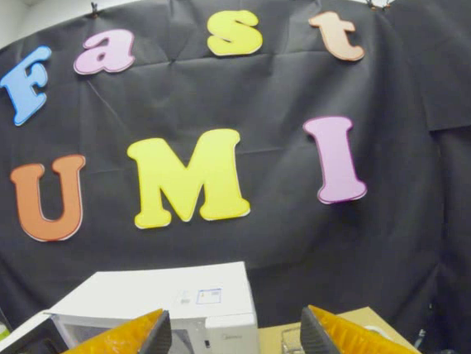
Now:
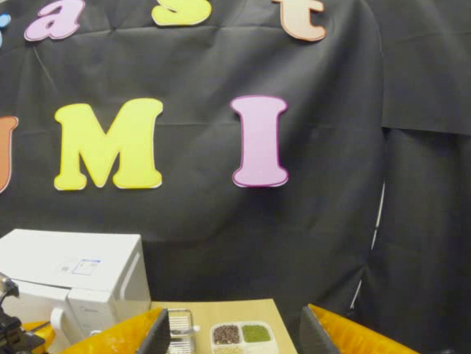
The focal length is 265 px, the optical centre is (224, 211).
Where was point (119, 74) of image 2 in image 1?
[188, 106]
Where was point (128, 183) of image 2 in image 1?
[216, 214]
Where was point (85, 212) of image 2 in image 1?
[172, 248]
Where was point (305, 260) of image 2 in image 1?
[389, 266]
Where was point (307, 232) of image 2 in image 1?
[388, 239]
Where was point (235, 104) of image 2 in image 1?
[307, 127]
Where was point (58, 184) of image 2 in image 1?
[139, 222]
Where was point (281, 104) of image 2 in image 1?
[347, 122]
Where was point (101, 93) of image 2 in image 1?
[172, 125]
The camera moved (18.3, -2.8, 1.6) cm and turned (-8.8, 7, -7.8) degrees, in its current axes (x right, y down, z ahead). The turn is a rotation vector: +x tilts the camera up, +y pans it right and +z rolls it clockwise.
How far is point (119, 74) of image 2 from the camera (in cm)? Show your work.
Match in image 1: (188, 106)
Lens distortion: too large to triangulate
Estimated depth ≈ 67.6 cm
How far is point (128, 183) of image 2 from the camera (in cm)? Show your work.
Match in image 1: (216, 214)
Lens distortion: too large to triangulate
Estimated depth ≈ 77.6 cm
